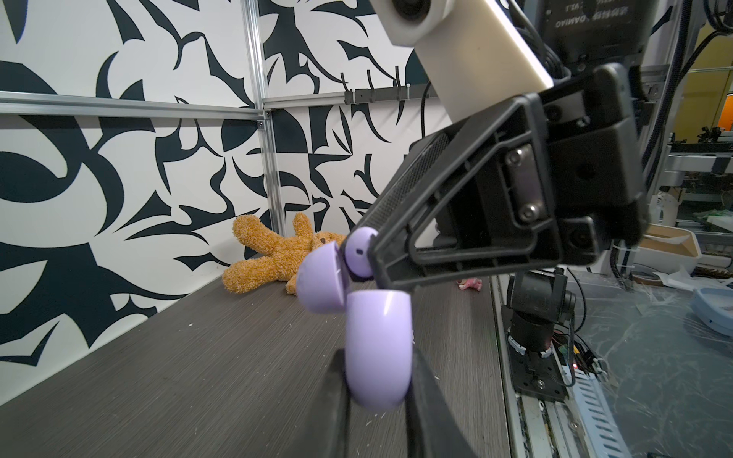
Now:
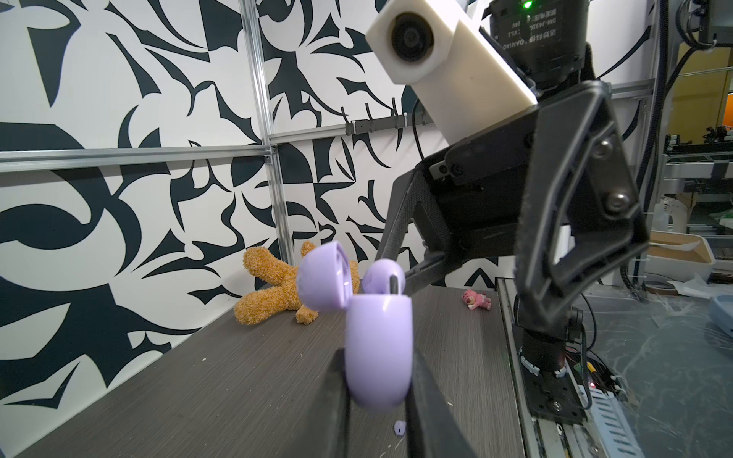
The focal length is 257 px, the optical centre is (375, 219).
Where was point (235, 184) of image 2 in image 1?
[225, 149]
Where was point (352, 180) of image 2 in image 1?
[348, 153]
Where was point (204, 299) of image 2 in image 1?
[191, 265]
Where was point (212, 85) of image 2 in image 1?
[201, 37]
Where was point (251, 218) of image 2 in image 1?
[241, 186]
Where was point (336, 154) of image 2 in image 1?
[334, 124]
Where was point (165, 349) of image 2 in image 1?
[150, 313]
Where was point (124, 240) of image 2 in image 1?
[105, 199]
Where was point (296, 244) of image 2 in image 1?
[288, 216]
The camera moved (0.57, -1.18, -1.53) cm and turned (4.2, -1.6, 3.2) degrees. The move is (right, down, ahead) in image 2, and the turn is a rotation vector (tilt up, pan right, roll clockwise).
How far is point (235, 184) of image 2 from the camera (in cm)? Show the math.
Match in image 1: (225, 149)
Lens distortion: small
Corrected for the turn = (225, 149) rotated by (-4.2, 1.6, -3.2) degrees = (234, 178)
Parallax in y = 178 - 184 = -6 px, too small to triangulate
Depth by eye ≈ 79.2 cm
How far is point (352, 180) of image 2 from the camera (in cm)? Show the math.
Match in image 1: (348, 153)
Lens distortion: small
Corrected for the turn = (348, 153) rotated by (-4.2, 1.6, -3.2) degrees = (353, 174)
Parallax in y = 174 - 180 = -6 px, too small to triangulate
Depth by eye ≈ 83.6 cm
